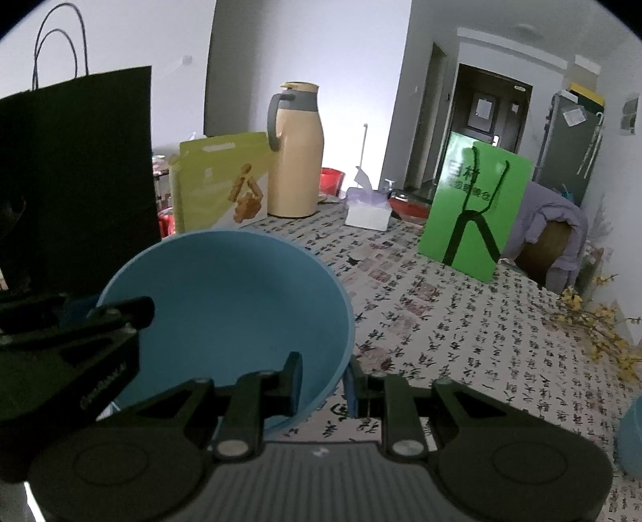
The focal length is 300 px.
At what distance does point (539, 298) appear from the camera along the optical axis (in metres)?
0.562

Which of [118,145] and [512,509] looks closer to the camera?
[512,509]

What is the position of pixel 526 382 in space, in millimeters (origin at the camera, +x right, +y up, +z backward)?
(309, -139, -360)

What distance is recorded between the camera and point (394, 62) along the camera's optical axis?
2.149 m

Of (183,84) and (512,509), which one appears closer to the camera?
(512,509)

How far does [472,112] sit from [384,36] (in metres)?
2.502

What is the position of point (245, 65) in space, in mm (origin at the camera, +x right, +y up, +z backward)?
(-1003, 2937, -2995)

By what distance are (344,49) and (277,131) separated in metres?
2.739

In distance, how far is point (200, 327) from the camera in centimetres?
20.3

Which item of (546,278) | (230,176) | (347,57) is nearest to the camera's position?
(230,176)

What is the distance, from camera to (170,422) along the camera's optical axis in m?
0.062

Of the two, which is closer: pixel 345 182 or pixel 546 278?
pixel 546 278

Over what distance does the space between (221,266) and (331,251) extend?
40.0 cm

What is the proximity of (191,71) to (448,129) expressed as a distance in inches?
152.20

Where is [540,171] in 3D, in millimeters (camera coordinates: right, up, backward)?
(2190, 1186, -2222)

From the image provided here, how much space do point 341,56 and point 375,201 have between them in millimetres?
2763

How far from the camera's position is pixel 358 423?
0.977 ft

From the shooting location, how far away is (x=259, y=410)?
75 mm

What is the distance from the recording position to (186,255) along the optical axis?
186 mm

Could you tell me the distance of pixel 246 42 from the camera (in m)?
2.797

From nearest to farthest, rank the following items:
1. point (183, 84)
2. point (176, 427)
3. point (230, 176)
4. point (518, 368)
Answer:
point (176, 427) → point (518, 368) → point (230, 176) → point (183, 84)

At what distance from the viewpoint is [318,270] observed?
0.179 meters

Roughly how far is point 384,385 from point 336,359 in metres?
0.057
